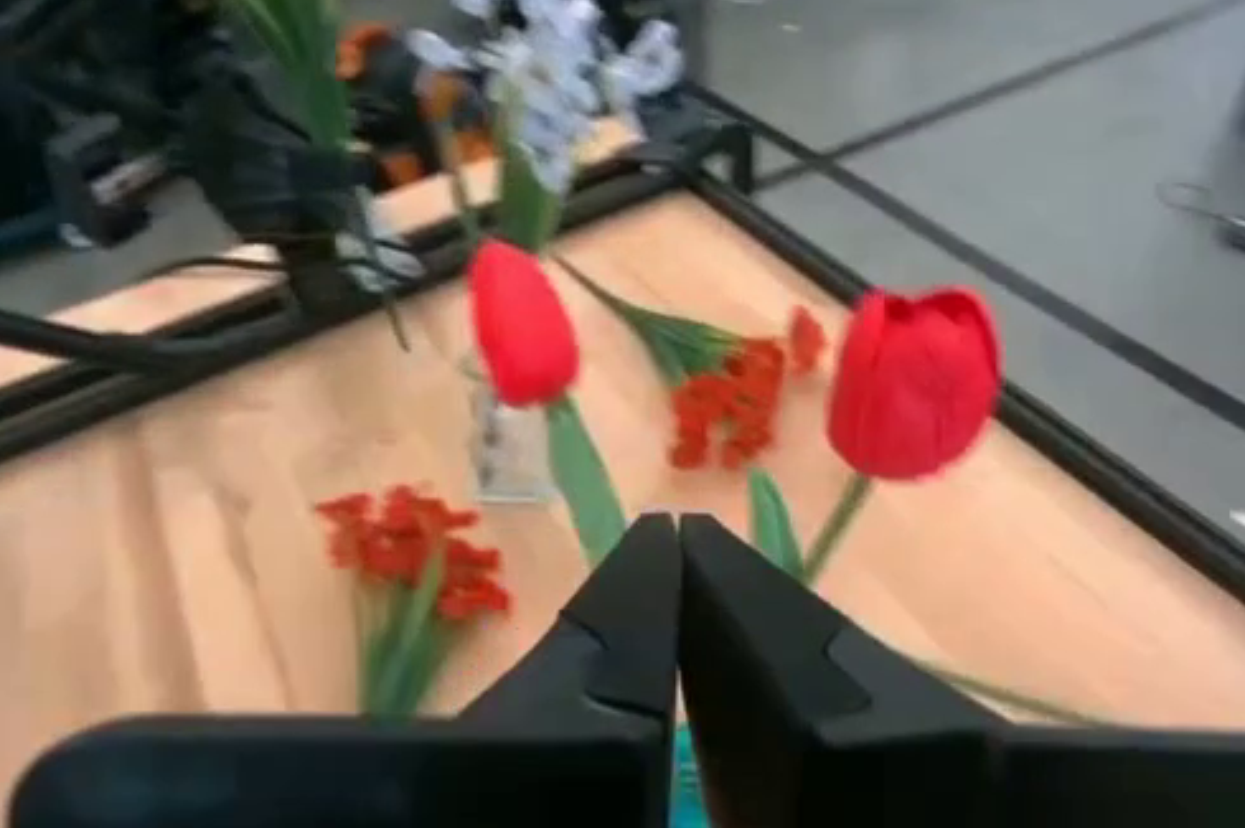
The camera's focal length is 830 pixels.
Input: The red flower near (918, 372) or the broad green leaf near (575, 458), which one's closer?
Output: red flower
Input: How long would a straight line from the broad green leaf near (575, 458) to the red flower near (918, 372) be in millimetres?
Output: 105
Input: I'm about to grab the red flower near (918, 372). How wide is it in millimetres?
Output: 33
